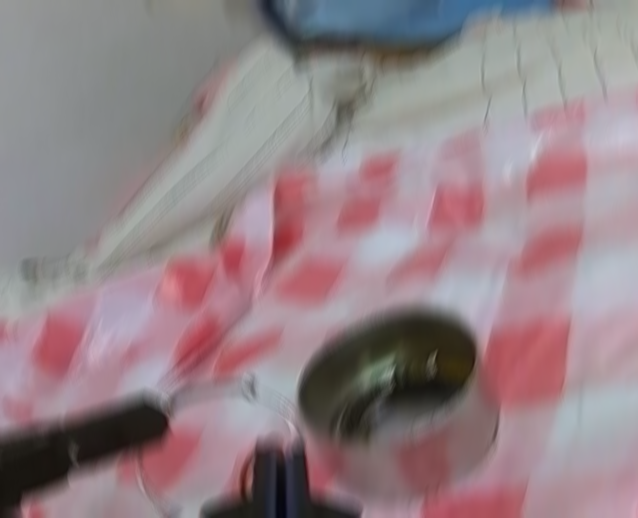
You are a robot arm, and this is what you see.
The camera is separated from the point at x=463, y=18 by eighty-two centimetres.
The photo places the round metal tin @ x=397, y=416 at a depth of twenty-seven centimetres.
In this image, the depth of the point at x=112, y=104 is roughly one hundred four centimetres.
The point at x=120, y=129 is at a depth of one hundred five centimetres.
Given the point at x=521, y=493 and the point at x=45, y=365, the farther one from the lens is the point at x=45, y=365.
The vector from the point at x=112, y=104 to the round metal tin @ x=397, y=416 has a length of one hundred one centimetres.
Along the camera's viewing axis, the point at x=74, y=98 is ninety-eight centimetres out.
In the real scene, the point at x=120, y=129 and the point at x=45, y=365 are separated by seventy-one centimetres, point to point.
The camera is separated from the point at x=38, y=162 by ninety-two centimetres.
